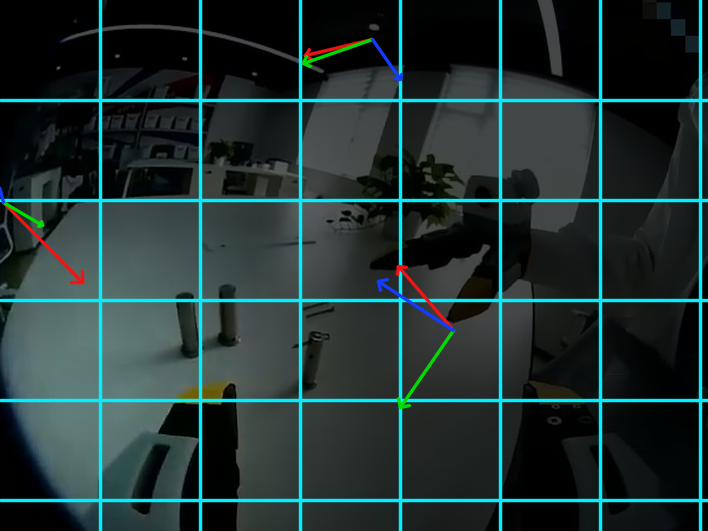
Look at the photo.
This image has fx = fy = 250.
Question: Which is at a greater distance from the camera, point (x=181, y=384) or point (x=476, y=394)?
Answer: That's point (x=476, y=394).

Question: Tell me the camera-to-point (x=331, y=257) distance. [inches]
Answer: Roughly 23.1 inches from the viewpoint.

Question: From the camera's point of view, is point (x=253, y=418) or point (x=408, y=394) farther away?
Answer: Point (x=408, y=394) sits farther back.

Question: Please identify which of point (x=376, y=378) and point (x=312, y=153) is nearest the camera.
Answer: Pretty sure it's point (x=376, y=378).

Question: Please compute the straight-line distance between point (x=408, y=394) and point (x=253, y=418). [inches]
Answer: Approximately 6.4 inches.

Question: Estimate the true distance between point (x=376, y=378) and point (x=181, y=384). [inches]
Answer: Roughly 8.0 inches in a straight line.

